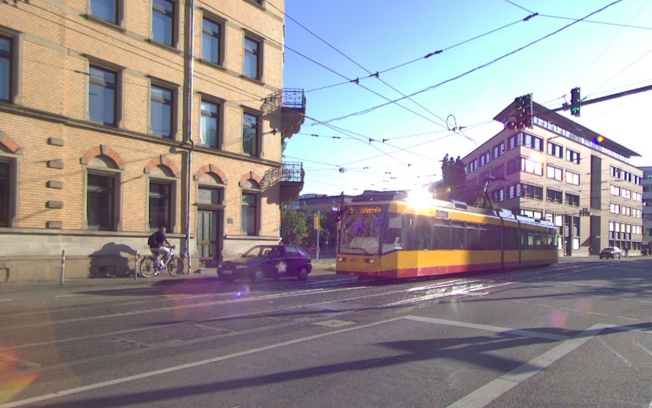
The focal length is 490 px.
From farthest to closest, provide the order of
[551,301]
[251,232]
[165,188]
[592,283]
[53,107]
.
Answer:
1. [251,232]
2. [165,188]
3. [592,283]
4. [53,107]
5. [551,301]

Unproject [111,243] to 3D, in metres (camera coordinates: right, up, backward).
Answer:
(-7.53, -1.33, -17.29)

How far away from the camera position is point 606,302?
12374 millimetres

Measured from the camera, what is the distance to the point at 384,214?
59.0 feet

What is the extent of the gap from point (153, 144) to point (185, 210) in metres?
2.75

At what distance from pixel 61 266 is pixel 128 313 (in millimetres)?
8228

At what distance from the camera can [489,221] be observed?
26.0 m

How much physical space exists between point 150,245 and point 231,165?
18.6 ft

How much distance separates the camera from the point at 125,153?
17.9 m

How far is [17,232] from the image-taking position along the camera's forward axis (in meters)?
14.8

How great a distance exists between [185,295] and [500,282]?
11060 millimetres

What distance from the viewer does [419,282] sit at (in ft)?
55.6

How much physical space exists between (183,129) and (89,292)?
29.6 feet

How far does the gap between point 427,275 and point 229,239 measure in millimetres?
8752

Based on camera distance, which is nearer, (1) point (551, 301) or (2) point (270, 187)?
(1) point (551, 301)

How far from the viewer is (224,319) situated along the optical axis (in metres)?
8.80

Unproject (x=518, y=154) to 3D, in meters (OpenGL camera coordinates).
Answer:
(27.38, 6.72, -69.70)

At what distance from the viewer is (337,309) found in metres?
10.1

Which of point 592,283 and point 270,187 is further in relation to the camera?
point 270,187

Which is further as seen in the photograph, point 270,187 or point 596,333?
point 270,187

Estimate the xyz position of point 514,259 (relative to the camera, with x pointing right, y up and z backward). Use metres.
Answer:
(11.40, -3.23, -29.24)

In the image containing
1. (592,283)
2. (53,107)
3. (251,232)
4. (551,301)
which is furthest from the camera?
(251,232)

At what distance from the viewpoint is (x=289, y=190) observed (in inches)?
963
